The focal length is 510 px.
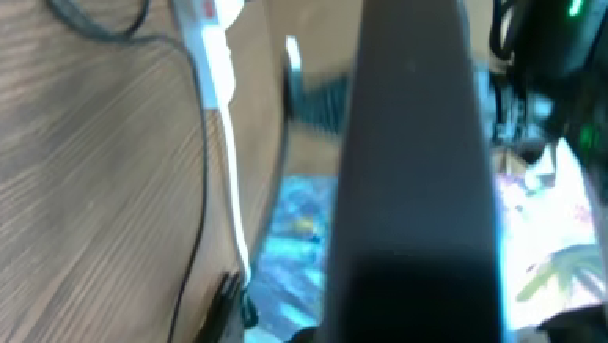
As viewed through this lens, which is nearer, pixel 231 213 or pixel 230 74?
pixel 230 74

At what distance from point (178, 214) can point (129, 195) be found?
10.0cm

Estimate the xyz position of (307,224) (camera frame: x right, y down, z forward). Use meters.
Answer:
(0.011, 0.117, 1.153)

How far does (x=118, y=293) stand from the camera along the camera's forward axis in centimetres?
41.9

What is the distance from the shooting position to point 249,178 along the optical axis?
78.7 cm

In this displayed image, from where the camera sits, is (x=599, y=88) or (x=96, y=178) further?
(x=96, y=178)

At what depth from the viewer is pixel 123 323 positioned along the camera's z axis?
428 millimetres

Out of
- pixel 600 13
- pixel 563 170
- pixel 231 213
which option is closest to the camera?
pixel 600 13

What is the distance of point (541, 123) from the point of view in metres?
0.33

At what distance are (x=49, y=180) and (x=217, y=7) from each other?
0.24m

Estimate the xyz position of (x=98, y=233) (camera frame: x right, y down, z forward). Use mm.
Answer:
(-148, 45, 393)

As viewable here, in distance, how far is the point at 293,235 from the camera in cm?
117.6

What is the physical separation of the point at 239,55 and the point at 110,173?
1.218ft

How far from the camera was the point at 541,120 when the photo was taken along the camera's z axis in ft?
1.08

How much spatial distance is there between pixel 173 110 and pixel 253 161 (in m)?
0.29

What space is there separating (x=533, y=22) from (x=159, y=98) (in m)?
0.33

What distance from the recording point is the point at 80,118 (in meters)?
0.37

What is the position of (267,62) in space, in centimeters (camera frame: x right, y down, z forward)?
(-6.1, -19.2, 90.6)

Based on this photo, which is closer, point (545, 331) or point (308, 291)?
point (545, 331)

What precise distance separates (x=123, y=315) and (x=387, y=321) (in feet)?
1.38

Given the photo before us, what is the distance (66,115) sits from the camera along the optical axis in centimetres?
35.7

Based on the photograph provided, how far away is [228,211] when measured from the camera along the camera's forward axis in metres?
0.69

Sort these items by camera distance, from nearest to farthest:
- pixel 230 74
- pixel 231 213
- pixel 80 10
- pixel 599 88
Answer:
pixel 599 88 → pixel 80 10 → pixel 230 74 → pixel 231 213
